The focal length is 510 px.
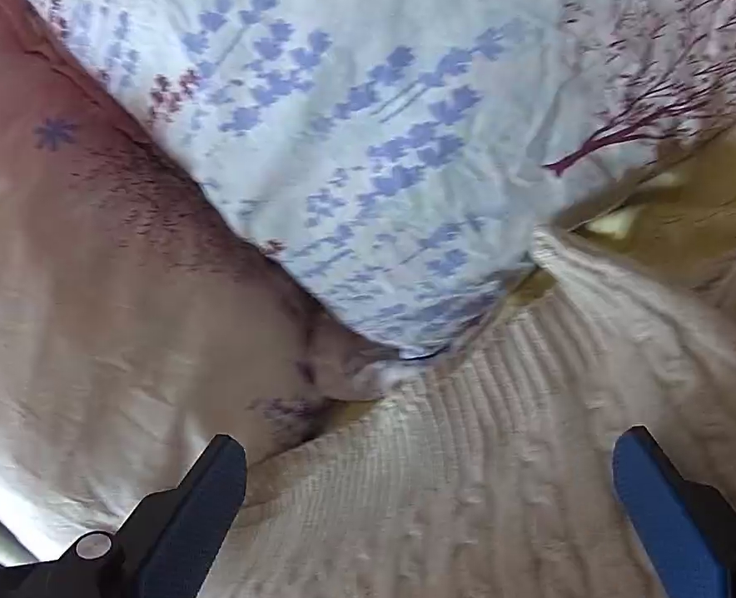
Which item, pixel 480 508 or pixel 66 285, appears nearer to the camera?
pixel 480 508

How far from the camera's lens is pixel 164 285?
254 mm

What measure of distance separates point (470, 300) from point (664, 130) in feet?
0.361

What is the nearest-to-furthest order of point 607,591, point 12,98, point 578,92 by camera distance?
point 607,591
point 578,92
point 12,98

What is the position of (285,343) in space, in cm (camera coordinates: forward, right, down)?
(28.4, -4.6, 2.5)

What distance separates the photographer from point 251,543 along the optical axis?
278mm

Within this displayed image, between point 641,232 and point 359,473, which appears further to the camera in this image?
point 359,473

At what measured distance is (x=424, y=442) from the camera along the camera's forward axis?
0.212 metres

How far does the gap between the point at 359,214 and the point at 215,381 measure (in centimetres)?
13.0

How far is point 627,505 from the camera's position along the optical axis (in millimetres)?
94

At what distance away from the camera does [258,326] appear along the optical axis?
271 millimetres

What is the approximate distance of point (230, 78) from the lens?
0.171 m

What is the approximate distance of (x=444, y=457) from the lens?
19.5 centimetres

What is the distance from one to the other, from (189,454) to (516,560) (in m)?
0.220

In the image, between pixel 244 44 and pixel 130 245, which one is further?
pixel 130 245

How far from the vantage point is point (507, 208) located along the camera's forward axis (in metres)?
0.183

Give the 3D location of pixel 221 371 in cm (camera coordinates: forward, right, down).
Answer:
(26.8, -7.9, 3.8)

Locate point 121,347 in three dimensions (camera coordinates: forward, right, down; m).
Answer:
(0.259, -0.137, 0.026)

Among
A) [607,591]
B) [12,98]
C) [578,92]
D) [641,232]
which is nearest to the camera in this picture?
[607,591]

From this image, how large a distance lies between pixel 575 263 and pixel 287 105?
114 millimetres

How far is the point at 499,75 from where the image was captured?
0.144 meters

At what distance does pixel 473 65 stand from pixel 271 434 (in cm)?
22.8

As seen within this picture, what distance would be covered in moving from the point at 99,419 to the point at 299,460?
0.126m
